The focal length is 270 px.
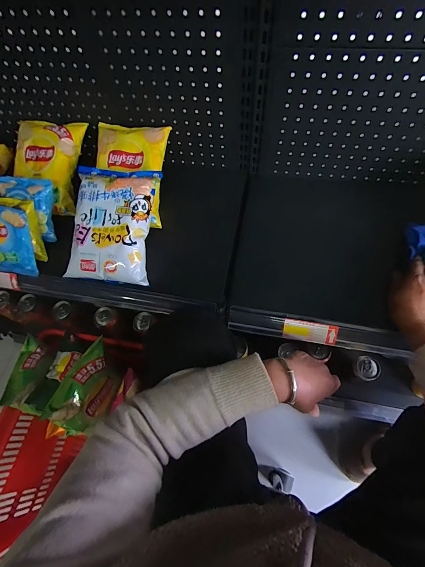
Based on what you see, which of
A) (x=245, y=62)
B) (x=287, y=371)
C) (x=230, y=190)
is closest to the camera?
(x=287, y=371)

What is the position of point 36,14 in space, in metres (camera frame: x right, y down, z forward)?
(-0.292, -0.447, 0.449)

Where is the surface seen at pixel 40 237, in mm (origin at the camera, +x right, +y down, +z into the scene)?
(-354, -95, 558)

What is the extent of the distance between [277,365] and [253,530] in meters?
0.173

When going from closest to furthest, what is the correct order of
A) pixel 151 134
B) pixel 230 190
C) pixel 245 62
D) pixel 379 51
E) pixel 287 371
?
pixel 287 371 < pixel 379 51 < pixel 245 62 < pixel 151 134 < pixel 230 190

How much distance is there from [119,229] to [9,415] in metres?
0.471

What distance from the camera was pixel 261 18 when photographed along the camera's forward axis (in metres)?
0.398

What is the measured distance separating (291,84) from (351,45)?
95mm

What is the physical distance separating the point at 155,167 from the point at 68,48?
241 mm

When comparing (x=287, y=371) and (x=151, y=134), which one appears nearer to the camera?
(x=287, y=371)

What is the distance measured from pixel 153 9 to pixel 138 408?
0.583 m

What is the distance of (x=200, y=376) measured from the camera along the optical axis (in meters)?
0.373

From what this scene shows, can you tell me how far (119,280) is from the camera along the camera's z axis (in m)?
0.514

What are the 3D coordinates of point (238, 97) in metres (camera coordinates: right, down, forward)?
(0.048, -0.348, 0.505)

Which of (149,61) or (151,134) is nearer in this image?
(149,61)

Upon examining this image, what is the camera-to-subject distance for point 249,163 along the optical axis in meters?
0.629

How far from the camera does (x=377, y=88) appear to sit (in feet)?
1.459

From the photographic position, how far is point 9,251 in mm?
533

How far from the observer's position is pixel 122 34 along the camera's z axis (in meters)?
0.449

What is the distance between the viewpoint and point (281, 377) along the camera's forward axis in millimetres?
357

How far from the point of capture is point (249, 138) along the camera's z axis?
57.5 cm

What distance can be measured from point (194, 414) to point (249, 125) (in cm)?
54.0
